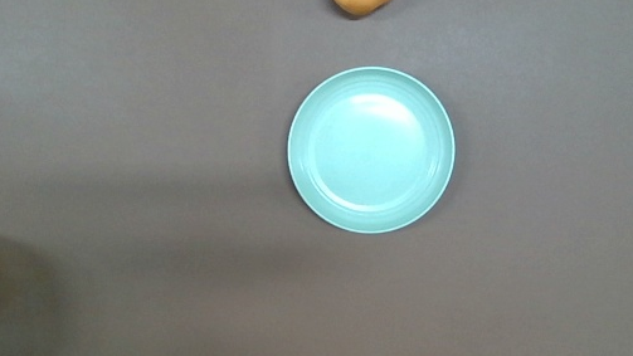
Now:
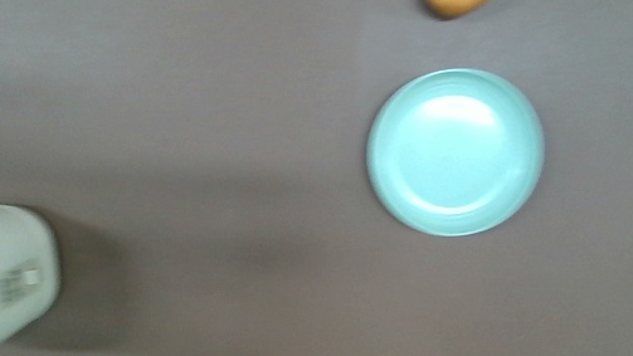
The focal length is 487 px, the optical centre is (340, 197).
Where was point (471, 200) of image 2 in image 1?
[392, 196]
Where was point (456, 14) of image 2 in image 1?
[363, 12]
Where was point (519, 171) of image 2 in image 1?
[436, 165]
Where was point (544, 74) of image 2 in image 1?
[456, 68]
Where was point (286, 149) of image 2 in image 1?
[207, 154]
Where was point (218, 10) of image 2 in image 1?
[129, 19]
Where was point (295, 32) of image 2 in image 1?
[207, 37]
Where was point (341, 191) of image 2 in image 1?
[265, 194]
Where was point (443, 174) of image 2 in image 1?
[363, 171]
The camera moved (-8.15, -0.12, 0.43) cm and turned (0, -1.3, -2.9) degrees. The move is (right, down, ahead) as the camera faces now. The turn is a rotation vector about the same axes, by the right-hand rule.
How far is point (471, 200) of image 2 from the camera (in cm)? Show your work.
In image 1: (392, 196)
Lens distortion: small
Corrected for the turn = (392, 196) rotated by (0, 1.3, 2.9) degrees = (403, 199)
Disparity in x = 403 − 471 = -68 px
Pixels from centre = 403 − 340 = 63 px
Depth = (focal length × move right − pixels from centre × move ahead) / disparity = (487 × (-8.15) − 63 × 0.43) / (-68) = (-3969.05 − 27.09) / (-68) = -3996.14 / (-68) = 58.8 cm
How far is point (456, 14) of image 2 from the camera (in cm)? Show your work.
In image 1: (363, 12)
Lens distortion: small
Corrected for the turn = (363, 12) rotated by (0, 1.3, 2.9) degrees = (383, 13)
Disparity in x = 383 − 456 = -73 px
Pixels from centre = 383 − 340 = 43 px
Depth = (focal length × move right − pixels from centre × move ahead) / disparity = (487 × (-8.15) − 43 × 0.43) / (-73) = (-3969.05 − 18.49) / (-73) = -3987.54 / (-73) = 54.6 cm
